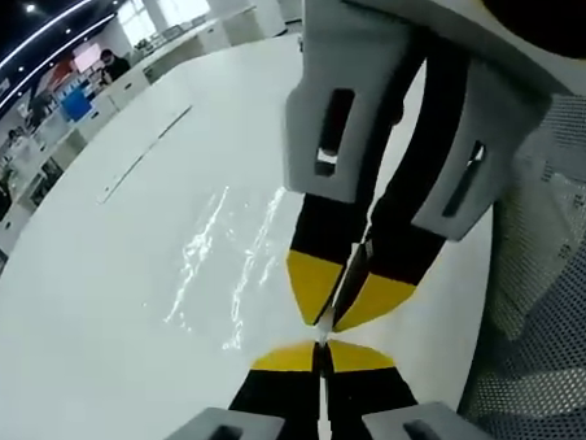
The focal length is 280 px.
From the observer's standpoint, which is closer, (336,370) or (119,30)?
(336,370)

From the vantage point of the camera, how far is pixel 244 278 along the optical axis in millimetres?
244

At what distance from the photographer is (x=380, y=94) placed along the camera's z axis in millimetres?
73

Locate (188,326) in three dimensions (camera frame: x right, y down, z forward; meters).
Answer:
(-0.098, 0.098, 0.230)

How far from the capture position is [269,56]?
0.664 meters

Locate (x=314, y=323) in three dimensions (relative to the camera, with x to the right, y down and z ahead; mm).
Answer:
(10, 54, 137)

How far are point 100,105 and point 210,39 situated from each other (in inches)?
62.22

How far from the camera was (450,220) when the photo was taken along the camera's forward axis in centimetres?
8.9

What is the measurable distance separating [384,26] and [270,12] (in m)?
4.477

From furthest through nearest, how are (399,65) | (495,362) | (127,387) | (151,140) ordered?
(151,140)
(127,387)
(495,362)
(399,65)

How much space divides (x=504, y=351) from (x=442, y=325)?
0.052 meters

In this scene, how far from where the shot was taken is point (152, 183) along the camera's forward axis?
0.419 metres

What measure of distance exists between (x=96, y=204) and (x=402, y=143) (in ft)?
1.865

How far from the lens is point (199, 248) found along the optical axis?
28.7 centimetres

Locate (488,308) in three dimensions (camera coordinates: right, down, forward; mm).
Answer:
(138, 65, 154)

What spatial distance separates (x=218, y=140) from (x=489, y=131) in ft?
1.360

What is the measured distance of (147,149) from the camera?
20.44 inches

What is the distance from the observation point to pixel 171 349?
0.220 meters

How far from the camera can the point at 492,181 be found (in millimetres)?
76

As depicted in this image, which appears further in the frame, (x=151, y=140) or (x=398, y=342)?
(x=151, y=140)

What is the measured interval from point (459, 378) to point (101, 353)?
0.358 metres

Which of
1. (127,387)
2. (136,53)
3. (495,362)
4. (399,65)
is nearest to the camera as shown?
(399,65)
